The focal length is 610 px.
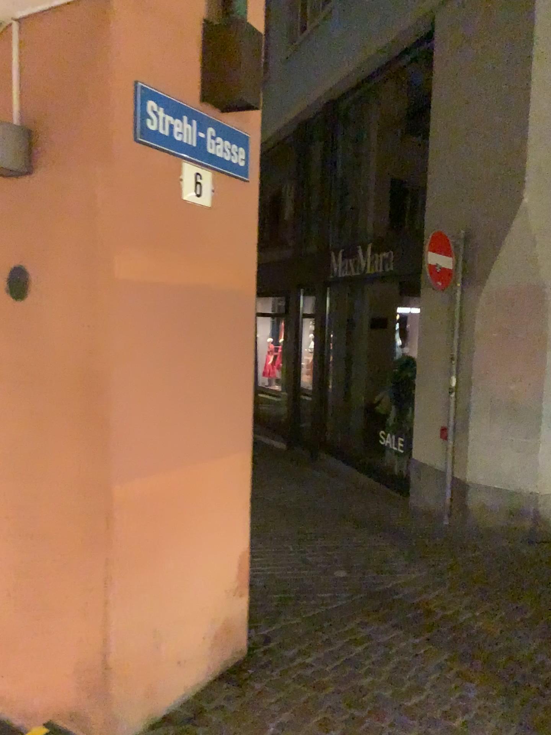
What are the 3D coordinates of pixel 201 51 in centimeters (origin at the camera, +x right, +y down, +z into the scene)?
(-29, -123, 245)

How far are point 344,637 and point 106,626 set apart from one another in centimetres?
154

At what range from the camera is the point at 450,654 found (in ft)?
10.7

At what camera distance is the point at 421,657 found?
320 centimetres

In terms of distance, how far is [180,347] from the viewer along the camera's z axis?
256 centimetres

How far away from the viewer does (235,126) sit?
269cm

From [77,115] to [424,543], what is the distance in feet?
13.4

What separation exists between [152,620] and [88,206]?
5.38 ft

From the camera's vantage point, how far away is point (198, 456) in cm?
271

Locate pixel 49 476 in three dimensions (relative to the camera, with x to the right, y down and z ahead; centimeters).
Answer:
(-87, 45, 234)

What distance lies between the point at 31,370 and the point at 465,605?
9.89ft

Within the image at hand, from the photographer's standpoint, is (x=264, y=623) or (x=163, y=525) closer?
(x=163, y=525)

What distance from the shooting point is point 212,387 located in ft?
9.11

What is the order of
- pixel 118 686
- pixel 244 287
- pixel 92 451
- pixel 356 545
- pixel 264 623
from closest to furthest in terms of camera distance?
pixel 92 451, pixel 118 686, pixel 244 287, pixel 264 623, pixel 356 545

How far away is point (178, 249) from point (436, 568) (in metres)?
3.15

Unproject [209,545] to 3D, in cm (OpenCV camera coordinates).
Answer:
(-30, 87, 285)

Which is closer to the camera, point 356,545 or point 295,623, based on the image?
point 295,623

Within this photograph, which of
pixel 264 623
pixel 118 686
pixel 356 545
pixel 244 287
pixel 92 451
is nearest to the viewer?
pixel 92 451

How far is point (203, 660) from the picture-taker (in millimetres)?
2828

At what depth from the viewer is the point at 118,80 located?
84.4 inches

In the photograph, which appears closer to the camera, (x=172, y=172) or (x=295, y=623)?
(x=172, y=172)

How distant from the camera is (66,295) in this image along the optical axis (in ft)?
7.38

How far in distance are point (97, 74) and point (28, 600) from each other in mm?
2012
